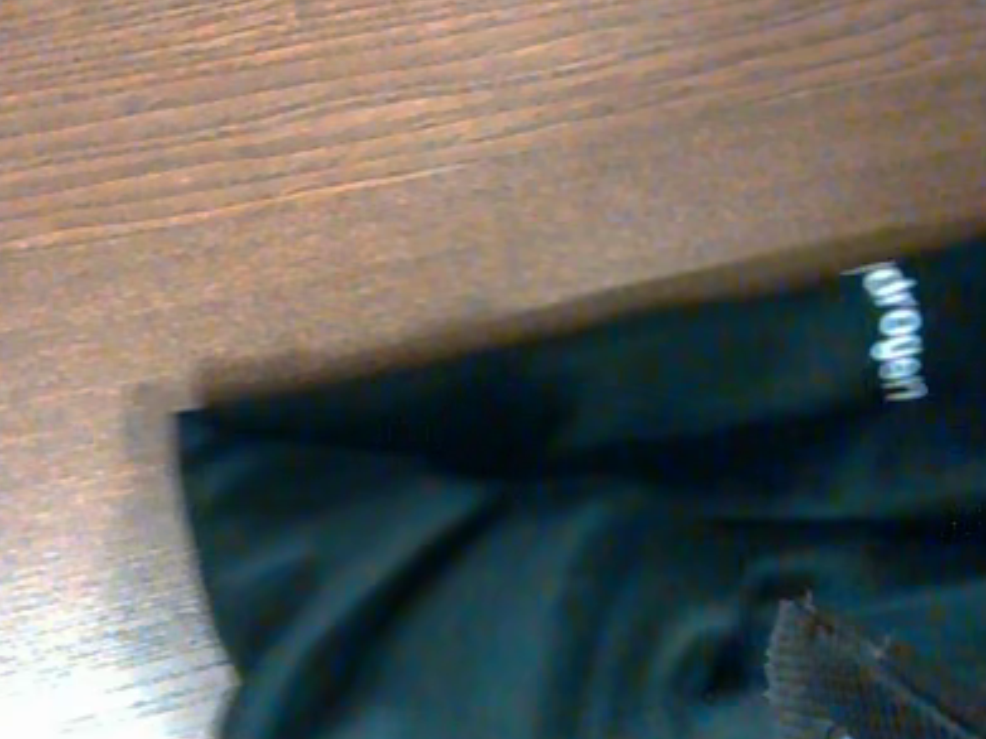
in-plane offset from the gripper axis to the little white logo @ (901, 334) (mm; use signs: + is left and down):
-170, 38
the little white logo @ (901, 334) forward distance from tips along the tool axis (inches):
6.7
